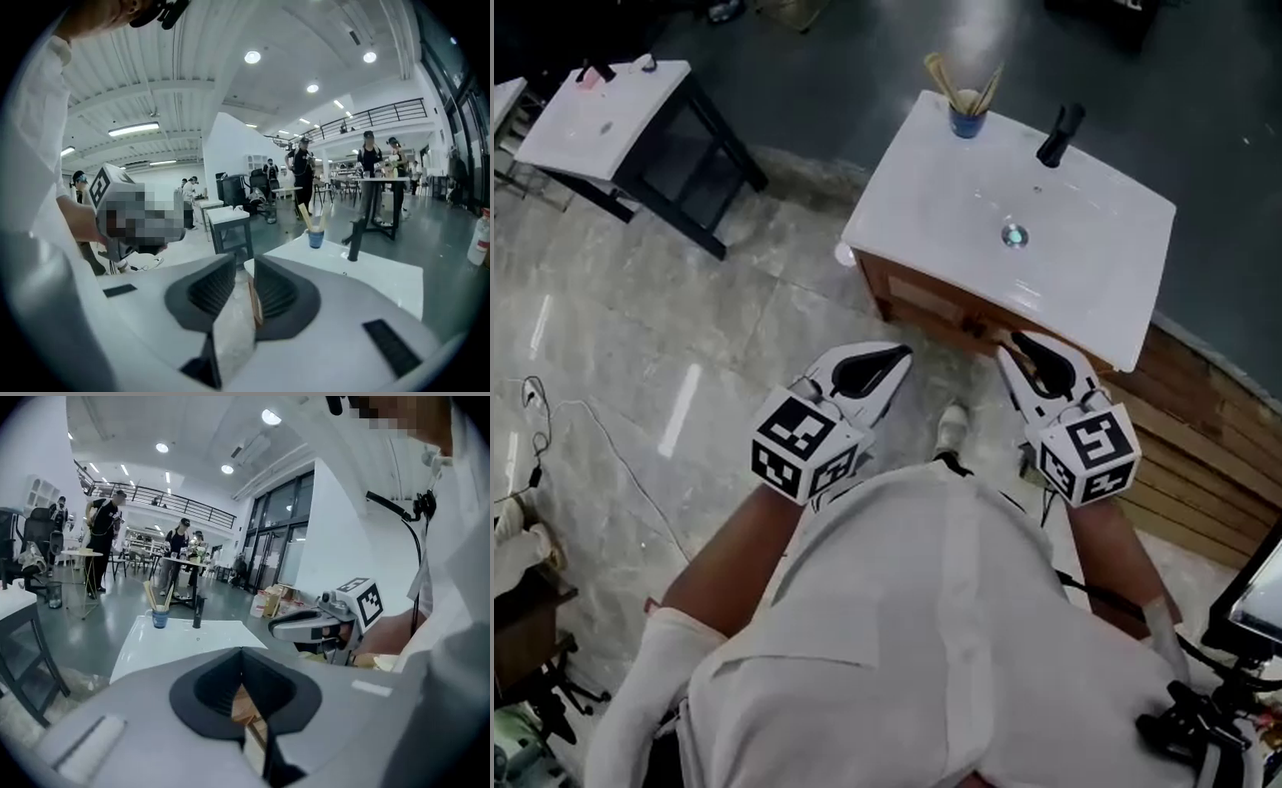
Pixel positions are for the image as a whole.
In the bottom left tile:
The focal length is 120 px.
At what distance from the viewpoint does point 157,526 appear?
5.44m

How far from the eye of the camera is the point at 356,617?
14.9cm

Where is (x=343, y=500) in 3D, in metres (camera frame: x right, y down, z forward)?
(2.097, -1.919, 1.863)

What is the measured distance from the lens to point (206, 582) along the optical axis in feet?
15.30

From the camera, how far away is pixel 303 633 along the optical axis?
17.2 cm

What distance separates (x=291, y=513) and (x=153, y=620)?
14.289 feet

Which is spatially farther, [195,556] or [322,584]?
[322,584]

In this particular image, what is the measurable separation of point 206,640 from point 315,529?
311.1cm

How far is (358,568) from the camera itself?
5.735 ft

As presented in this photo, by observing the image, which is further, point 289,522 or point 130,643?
point 289,522

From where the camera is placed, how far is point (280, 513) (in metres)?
4.00

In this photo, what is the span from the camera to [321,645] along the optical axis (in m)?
0.20

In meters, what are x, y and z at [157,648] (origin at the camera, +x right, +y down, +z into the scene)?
(-0.321, 0.213, 0.385)

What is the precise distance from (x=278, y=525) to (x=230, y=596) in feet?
9.42

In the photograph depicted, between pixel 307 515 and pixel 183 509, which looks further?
pixel 183 509

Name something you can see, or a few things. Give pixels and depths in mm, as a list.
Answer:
- cup (159, 617): 476 mm

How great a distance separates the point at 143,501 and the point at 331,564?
26.594 ft

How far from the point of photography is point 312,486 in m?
2.86
